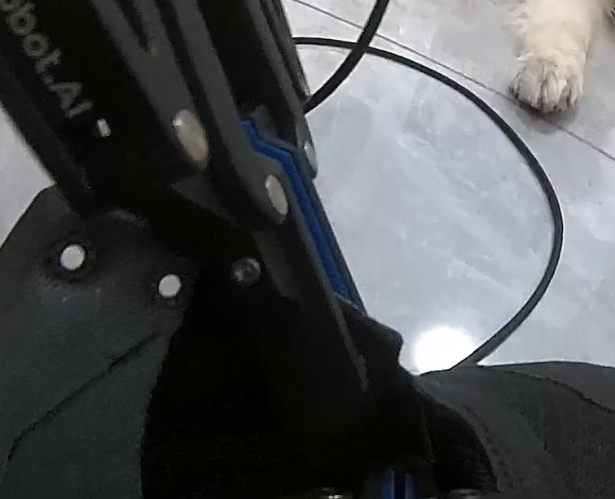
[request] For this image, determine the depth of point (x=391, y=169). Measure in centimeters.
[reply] Approx. 31.2 cm
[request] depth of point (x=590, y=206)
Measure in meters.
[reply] Approx. 0.324 m
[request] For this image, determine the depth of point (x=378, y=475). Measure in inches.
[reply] Approx. 4.6 in
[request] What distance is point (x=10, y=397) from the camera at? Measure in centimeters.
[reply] Approx. 9.7 cm
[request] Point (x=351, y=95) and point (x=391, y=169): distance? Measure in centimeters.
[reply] Approx. 6.9 cm
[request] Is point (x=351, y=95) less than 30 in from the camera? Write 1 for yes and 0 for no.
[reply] 1
